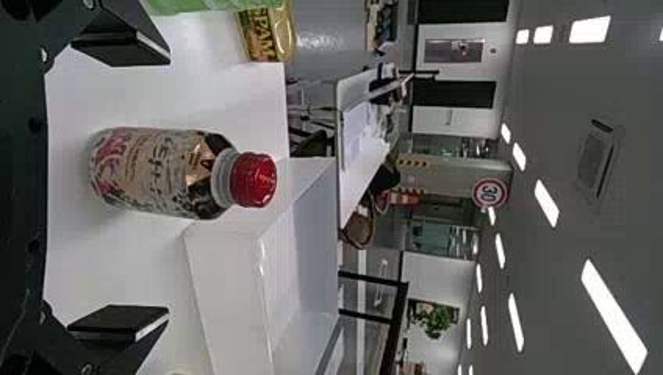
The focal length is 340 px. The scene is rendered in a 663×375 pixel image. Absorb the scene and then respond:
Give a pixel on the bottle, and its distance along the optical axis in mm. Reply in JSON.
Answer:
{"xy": [168, 171], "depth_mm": 218}

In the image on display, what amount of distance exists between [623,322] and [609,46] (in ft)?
9.73

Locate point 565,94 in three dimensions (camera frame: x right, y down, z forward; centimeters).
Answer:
(342.2, -135.0, 491.9)

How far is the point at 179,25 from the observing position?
1.070ft

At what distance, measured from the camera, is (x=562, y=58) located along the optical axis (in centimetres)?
523.5

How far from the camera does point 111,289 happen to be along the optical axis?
0.920 ft

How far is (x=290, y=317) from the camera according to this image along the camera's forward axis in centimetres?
65.7

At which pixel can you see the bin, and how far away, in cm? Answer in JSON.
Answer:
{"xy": [227, 288], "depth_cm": 35.5}

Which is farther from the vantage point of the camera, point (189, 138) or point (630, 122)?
point (630, 122)

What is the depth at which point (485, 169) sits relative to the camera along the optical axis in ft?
26.27

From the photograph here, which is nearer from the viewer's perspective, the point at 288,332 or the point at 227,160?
the point at 227,160

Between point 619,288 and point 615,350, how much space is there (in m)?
0.57

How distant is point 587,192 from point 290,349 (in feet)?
14.48

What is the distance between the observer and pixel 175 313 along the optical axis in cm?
35.9

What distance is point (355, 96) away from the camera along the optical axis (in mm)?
1458

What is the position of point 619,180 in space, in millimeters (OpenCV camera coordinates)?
(2787, -57, 3242)

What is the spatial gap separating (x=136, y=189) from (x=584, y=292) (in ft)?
15.54

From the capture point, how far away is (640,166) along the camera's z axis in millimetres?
2952

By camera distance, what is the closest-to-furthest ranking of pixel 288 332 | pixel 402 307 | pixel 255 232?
pixel 255 232 < pixel 288 332 < pixel 402 307
